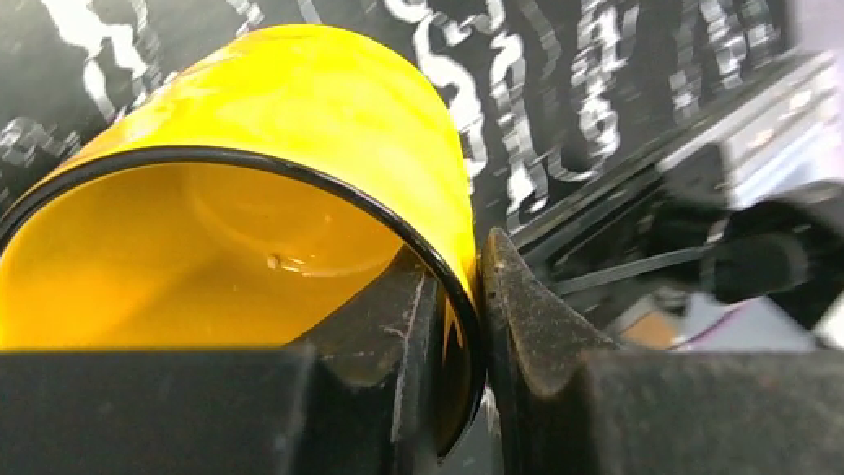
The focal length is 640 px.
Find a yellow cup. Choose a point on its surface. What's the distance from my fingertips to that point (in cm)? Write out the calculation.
Where the fingertips would meet: pixel (463, 240), depth ≈ 14.9 cm
Yellow cup: pixel (249, 199), depth ≈ 18.2 cm
Ahead = object depth - fingertip depth = 18.2 - 14.9 = 3.3 cm
Right of the fingertips ≈ -6.1 cm
Down from the fingertips ≈ -0.7 cm
Distance = √(ahead² + right² + down²) = √(3.3² + (-6.1)² + (-0.7)²) = 7.0 cm
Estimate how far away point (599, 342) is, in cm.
8.4
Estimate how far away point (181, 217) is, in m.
0.171
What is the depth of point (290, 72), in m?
0.135
